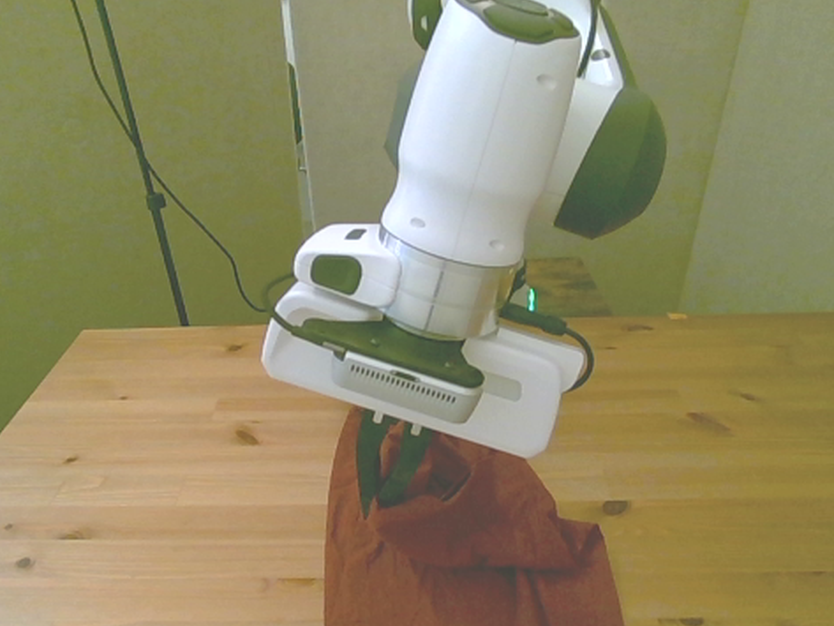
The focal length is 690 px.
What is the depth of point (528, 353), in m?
0.43
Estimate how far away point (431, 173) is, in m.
0.37
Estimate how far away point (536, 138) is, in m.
0.36
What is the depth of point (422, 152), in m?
0.37
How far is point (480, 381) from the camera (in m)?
0.45
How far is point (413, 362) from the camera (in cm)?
44.8
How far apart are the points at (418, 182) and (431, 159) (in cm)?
1.7
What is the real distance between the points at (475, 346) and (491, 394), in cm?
3.5
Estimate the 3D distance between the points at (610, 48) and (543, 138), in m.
0.22
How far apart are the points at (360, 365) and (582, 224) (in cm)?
17.7
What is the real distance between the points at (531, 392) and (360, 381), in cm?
11.3
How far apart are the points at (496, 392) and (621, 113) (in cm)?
19.3
